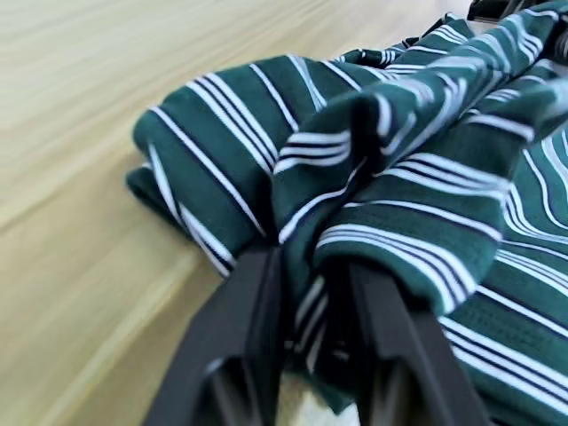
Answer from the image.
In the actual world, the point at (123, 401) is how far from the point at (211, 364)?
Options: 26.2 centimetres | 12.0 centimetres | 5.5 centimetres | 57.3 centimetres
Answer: 5.5 centimetres
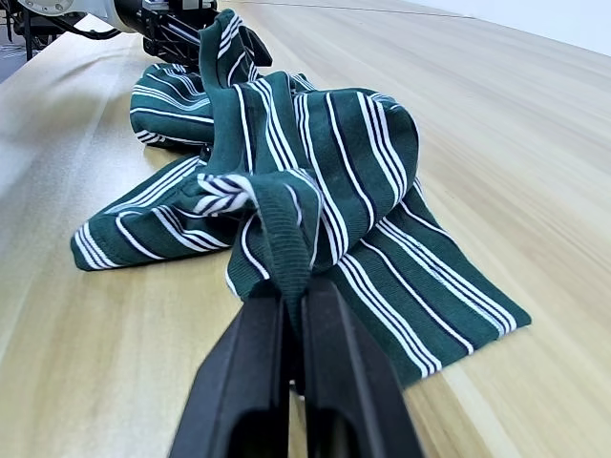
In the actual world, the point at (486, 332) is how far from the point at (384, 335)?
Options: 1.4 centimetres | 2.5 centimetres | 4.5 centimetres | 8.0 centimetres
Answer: 4.5 centimetres
